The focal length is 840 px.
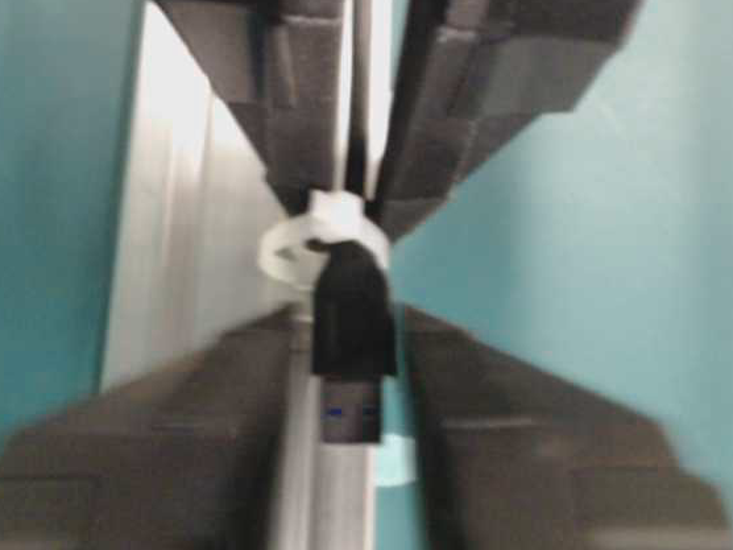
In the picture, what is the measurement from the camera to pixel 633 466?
3.13 inches

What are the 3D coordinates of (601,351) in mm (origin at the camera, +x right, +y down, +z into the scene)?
(61, 20, 216)

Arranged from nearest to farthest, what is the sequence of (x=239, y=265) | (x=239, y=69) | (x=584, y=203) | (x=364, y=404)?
(x=239, y=69) → (x=364, y=404) → (x=239, y=265) → (x=584, y=203)

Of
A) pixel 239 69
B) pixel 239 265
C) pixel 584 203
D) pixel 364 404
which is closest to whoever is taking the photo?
pixel 239 69

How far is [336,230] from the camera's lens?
0.16 m

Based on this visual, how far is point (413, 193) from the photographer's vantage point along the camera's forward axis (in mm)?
140

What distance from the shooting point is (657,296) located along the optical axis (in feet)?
0.72

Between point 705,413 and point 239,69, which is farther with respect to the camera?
point 705,413

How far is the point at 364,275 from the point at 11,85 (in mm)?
127

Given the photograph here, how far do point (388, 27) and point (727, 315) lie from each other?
11.8cm

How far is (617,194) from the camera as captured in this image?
0.23m

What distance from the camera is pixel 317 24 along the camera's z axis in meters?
0.10

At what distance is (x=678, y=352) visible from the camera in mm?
217

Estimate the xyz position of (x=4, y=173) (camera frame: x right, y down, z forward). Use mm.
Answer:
(-94, -27, 219)

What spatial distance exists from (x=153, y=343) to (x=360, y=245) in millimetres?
62

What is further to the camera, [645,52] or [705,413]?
[645,52]

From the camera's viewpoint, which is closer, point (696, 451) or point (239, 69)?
point (239, 69)

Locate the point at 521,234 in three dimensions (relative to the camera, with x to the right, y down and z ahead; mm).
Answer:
(41, -11, 223)

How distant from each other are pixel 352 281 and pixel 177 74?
3.42 inches

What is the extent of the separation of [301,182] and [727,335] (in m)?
0.13

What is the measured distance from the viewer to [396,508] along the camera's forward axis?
20.3cm

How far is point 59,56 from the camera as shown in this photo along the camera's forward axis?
22.8cm
